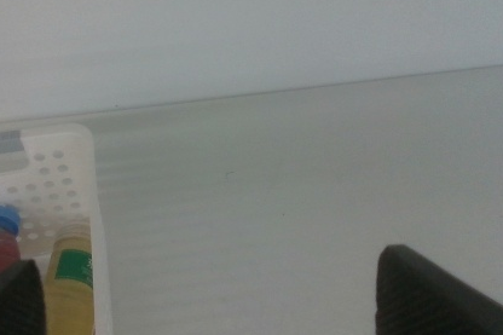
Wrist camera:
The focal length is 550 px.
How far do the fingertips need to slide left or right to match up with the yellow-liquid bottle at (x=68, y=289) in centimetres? Estimate: 10.3 cm to the left.
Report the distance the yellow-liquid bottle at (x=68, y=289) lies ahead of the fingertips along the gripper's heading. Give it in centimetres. Close to 25.7 cm.
